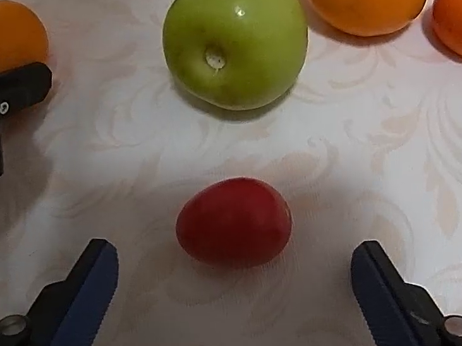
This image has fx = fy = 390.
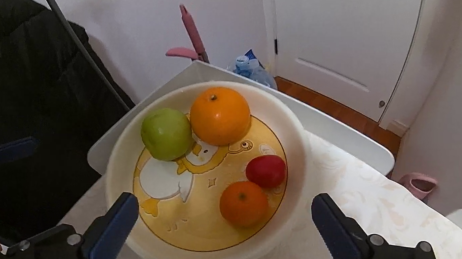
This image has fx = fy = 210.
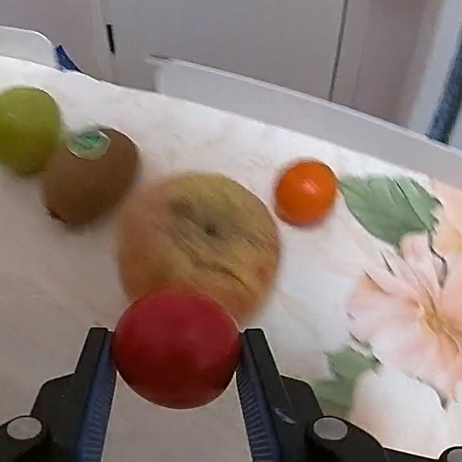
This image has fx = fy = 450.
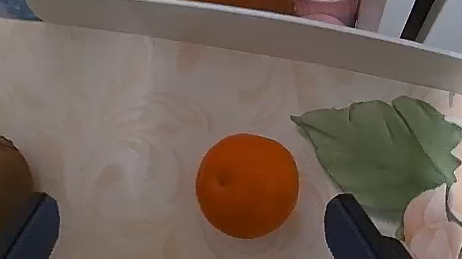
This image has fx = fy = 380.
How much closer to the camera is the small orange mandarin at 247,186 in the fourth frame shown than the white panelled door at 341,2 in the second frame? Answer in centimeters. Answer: 56.4
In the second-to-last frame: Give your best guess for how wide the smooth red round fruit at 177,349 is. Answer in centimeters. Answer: 3.3
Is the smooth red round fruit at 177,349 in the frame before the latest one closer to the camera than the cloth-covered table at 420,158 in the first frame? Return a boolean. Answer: True
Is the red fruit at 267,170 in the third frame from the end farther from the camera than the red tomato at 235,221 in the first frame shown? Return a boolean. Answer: True
